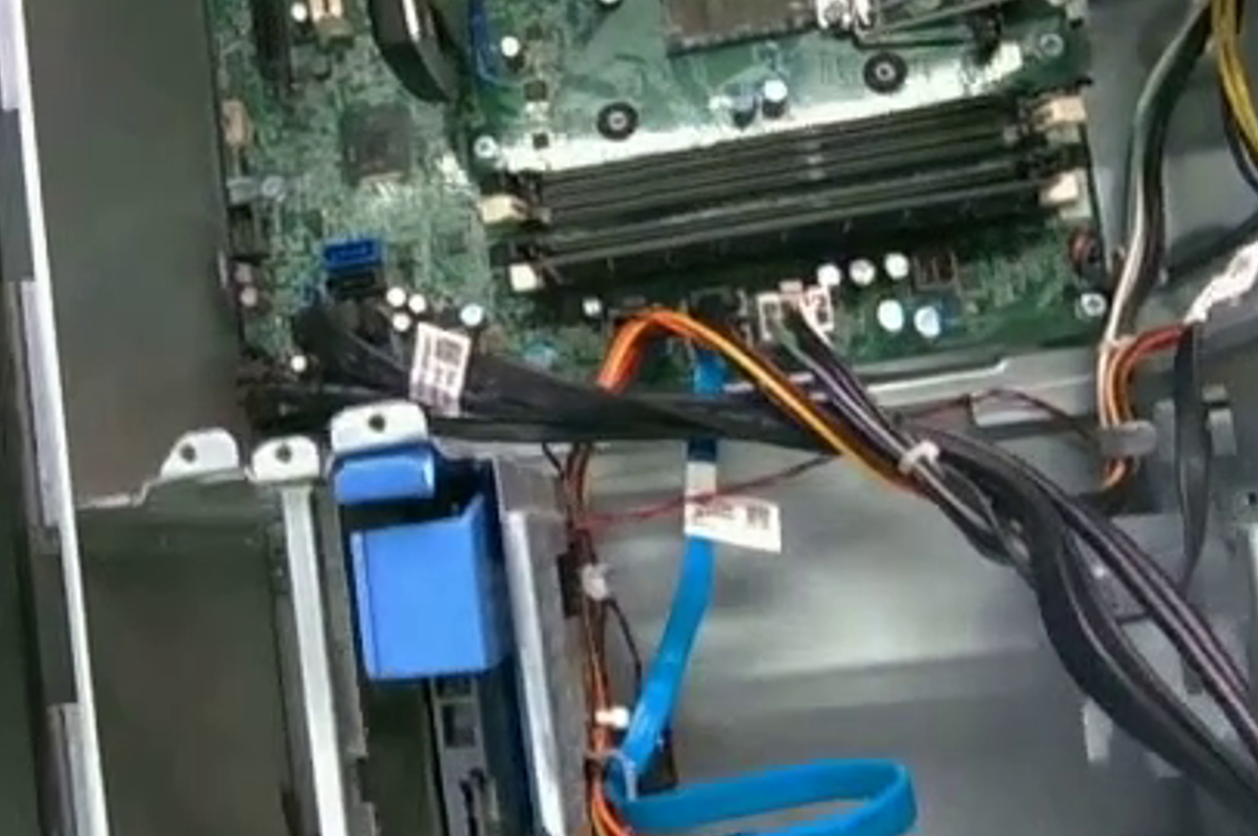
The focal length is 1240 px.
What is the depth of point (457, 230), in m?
0.36
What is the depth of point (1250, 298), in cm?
25.1
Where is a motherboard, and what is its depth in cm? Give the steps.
Position in the image: (611, 13)
Endpoints: (215, 43), (1082, 43)
Apparent span = 1082 - 215 = 867 px
Real span ≈ 25.3 cm
Depth = focal length × real span / apparent span = 1240 × 25.3 / 867 = 36.2 cm
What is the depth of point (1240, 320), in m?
0.25
